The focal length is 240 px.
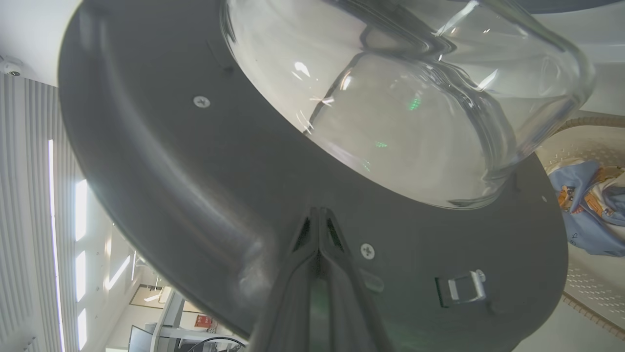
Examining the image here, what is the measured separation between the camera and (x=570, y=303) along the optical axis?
39.1 centimetres

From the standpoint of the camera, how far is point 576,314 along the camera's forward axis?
0.380 m
